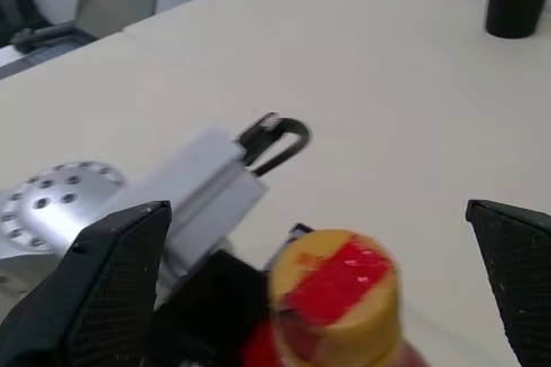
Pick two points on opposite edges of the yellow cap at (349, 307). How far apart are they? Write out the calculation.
True size ≈ 2.7 cm
Edge pixels: (272, 311), (399, 306)
Size in pixels = √((399 - 272)² + (311 - 306)²) = 127 px
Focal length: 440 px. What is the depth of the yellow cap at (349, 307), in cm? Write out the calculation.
Distance = focal length × true size / size in pixels = 440 × 2.7 / 127 = 9.4 cm
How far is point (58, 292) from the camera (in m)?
0.064
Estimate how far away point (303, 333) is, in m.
0.090
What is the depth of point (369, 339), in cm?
9.0
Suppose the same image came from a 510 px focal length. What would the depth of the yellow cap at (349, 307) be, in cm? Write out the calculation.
Distance = focal length × true size / size in pixels = 510 × 2.7 / 127 = 10.8 cm
